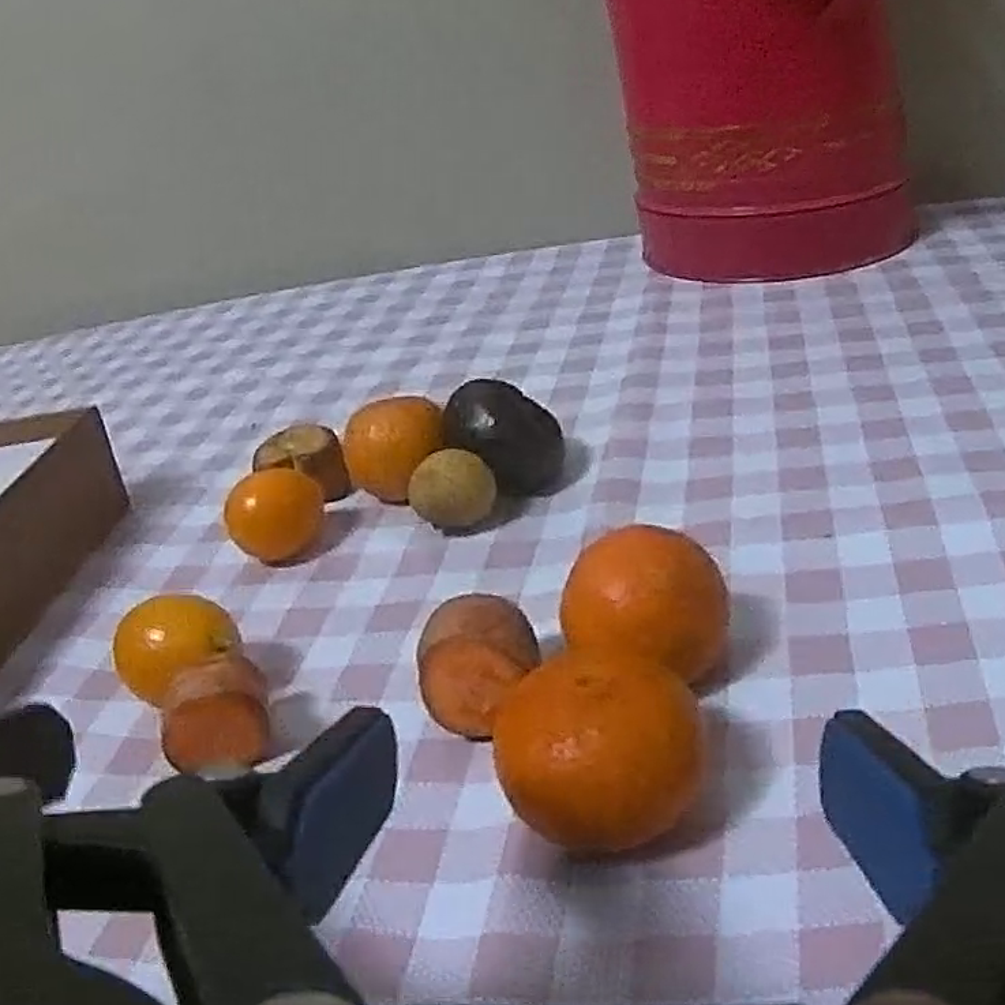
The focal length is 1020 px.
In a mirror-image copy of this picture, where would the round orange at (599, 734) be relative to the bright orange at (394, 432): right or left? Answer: Left
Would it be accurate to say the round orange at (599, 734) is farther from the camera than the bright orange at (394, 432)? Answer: No
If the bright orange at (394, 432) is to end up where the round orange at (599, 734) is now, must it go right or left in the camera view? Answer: Right
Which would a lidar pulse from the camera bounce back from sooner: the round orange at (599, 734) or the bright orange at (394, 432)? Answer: The round orange
